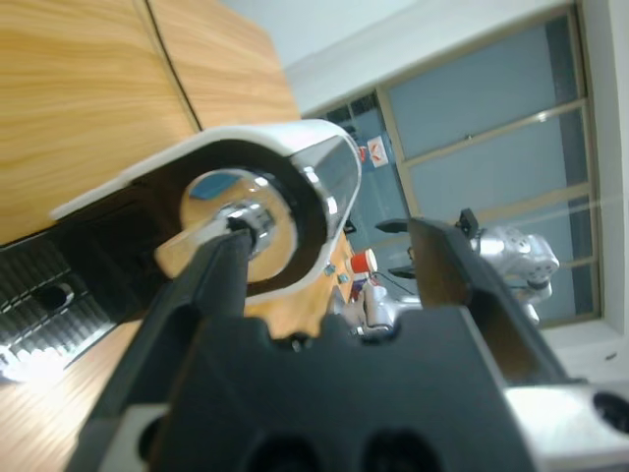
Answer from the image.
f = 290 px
What's the depth to the chrome spout located at [247, 210] (centimeters)? Use a full sentence. -> Seen from the camera, the chrome spout located at [247, 210] lies at a depth of 15 centimeters.
What's the depth to the drip grid located at [39, 289] (centimeters)? Use a full sentence. -> Seen from the camera, the drip grid located at [39, 289] lies at a depth of 18 centimeters.
What's the depth to pixel [404, 196] (centimeters)? Use a full sentence. -> Seen from the camera, pixel [404, 196] lies at a depth of 230 centimeters.
What's the depth to pixel [516, 190] (centimeters)? Use a full sentence. -> Seen from the camera, pixel [516, 190] lies at a depth of 213 centimeters.
What's the depth to pixel [274, 408] (centimeters)? Use a full sentence. -> Seen from the camera, pixel [274, 408] lies at a depth of 4 centimeters.
What's the depth to pixel [410, 176] (centimeters)? Use a full sentence. -> Seen from the camera, pixel [410, 176] lies at a depth of 224 centimeters.
How far off is pixel [603, 154] from whoever took this picture (centimeters)? Use a full sentence. -> Pixel [603, 154] lies at roughly 184 centimeters from the camera.
